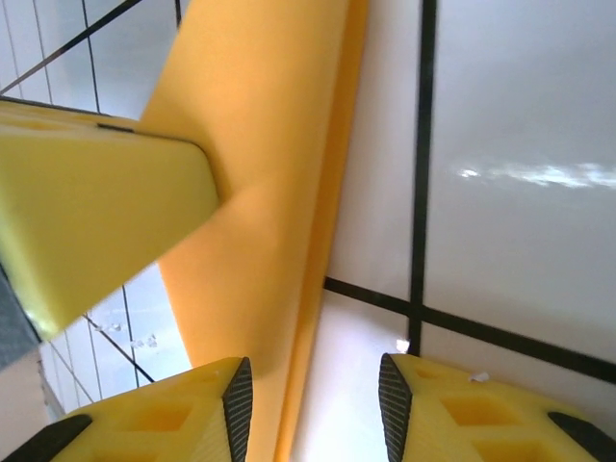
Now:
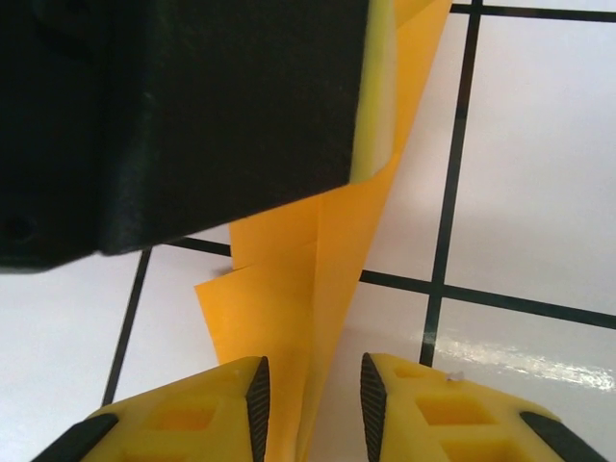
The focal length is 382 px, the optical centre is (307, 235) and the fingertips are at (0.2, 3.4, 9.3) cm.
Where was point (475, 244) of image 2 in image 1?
[460, 239]
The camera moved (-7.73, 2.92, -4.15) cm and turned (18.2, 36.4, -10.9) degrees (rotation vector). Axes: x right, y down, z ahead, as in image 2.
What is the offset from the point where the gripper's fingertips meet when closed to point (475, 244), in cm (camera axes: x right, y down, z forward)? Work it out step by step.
Same point in image 1: (460, 239)
Lens distortion: small
With the camera's turn undone = (460, 239) rotated by (-18.2, -36.4, 10.9) degrees = (192, 372)
Parallax in x = 192 - 475 = -283 px
Pixels from centre = 192 - 307 = -115 px
Depth = (focal length × move right - pixels from centre × move ahead) / parallax = (382 × (-7.73) - (-115) × (-4.15)) / (-283) = (-2952.86 - 477.25) / (-283) = -3430.11 / (-283) = 12.1 cm
Right of the camera = (x - centre x) × depth / focal length = (475 - 307) × 12.1 / 382 = 5.3 cm
Down from the camera = (y - centre y) × depth / focal length = (244 - 235) × 12.1 / 382 = 0.3 cm
Offset = (right, down, depth) - fingertips = (5.3, 0.3, 12.1) - (0.2, 3.4, 9.3) = (5.1, -3.1, 2.8) cm
Is that point where the fingertips would close? no
